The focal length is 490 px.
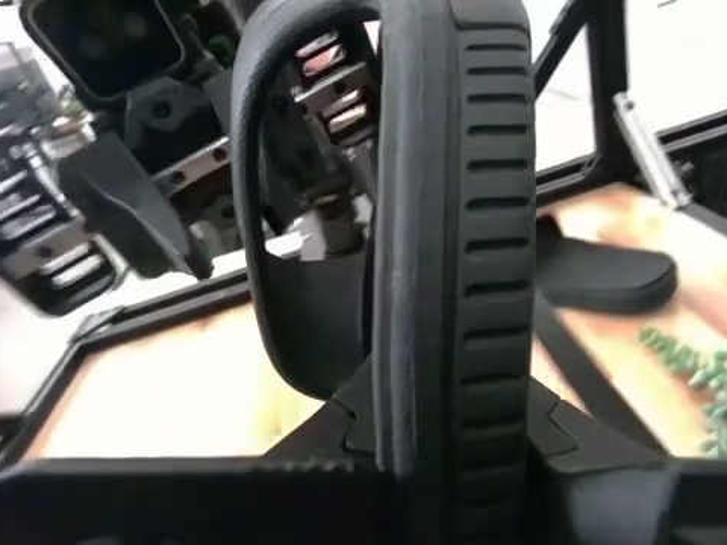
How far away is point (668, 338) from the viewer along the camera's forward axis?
368 millimetres

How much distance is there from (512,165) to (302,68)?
160 millimetres

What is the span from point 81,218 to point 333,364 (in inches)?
5.22

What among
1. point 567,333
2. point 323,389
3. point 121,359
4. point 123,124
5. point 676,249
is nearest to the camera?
point 323,389

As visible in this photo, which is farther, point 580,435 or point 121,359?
point 121,359

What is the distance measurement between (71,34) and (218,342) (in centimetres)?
43.7

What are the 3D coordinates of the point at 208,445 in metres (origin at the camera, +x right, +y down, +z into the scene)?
(-0.135, 0.152, 0.436)

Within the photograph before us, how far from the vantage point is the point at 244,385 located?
0.50m

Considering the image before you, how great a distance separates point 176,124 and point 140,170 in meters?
0.02

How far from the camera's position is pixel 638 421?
1.051 feet

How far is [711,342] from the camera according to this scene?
35.6 cm

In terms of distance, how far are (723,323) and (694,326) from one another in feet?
0.07

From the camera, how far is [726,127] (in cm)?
64.4

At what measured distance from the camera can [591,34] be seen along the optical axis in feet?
1.84

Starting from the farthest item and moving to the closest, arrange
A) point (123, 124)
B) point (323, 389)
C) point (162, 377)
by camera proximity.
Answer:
point (162, 377) → point (123, 124) → point (323, 389)

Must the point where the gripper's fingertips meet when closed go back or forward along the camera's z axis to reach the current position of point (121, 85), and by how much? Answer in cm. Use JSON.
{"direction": "forward", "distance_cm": 8.8}

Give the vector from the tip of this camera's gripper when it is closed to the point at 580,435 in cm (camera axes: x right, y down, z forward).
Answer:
(1.1, 0.1, -4.7)

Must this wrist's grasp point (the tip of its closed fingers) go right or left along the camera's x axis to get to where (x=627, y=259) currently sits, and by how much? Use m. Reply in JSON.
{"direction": "right", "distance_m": 0.223}

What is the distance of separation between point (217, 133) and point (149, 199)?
0.122 feet

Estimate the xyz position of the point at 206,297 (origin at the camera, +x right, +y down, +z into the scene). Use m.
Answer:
(-0.208, 0.033, 0.668)

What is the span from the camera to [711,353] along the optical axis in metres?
0.35

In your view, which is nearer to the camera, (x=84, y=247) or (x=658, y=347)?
(x=84, y=247)

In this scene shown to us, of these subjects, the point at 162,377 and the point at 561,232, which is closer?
the point at 561,232

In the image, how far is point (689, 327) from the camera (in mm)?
375

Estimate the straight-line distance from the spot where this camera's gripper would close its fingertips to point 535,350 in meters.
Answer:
0.33

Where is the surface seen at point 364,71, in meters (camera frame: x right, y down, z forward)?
(0.001, -0.081, 0.198)

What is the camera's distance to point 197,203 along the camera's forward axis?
0.696 feet
